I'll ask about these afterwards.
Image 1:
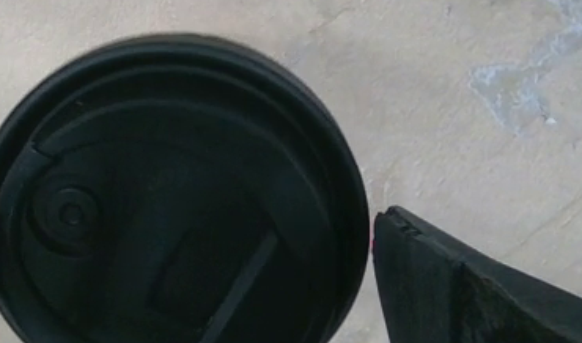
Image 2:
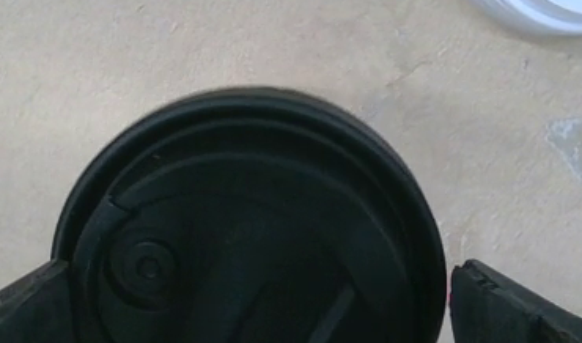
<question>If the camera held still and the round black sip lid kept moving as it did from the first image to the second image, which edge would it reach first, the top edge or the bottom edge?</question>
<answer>the bottom edge</answer>
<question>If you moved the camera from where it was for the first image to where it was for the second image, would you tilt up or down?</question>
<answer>up</answer>
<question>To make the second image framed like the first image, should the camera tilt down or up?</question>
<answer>down</answer>
